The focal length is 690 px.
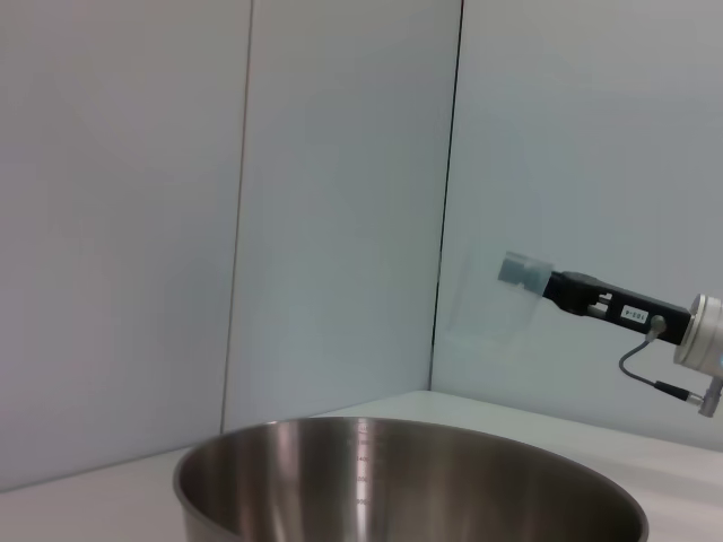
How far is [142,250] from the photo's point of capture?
0.584 metres

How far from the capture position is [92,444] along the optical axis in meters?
0.564

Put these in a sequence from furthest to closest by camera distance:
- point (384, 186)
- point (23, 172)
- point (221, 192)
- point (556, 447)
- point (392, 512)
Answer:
point (384, 186)
point (556, 447)
point (221, 192)
point (23, 172)
point (392, 512)

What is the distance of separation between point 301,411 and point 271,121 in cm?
32.0

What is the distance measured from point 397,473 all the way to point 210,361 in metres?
0.287

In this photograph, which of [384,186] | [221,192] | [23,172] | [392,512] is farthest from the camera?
[384,186]

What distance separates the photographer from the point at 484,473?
412mm

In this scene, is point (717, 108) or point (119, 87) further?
point (717, 108)

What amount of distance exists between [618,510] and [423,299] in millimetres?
643

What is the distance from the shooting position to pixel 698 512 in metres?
0.579

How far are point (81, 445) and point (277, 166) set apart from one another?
321mm

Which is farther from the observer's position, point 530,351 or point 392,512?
point 530,351

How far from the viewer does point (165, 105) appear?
0.589 meters

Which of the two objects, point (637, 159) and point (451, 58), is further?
point (451, 58)

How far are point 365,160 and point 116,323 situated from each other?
373mm

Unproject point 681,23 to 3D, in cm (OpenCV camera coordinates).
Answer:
(38.2, -29.3, 81.0)

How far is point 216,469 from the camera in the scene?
0.363 metres

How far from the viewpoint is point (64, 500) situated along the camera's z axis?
506mm

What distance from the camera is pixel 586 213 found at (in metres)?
0.872

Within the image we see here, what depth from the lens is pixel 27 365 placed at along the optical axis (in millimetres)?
515

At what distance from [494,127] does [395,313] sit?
0.292 meters

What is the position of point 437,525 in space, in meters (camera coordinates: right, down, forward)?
(0.050, 0.150, 0.411)

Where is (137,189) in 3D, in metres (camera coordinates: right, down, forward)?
(-0.180, -0.070, 0.574)
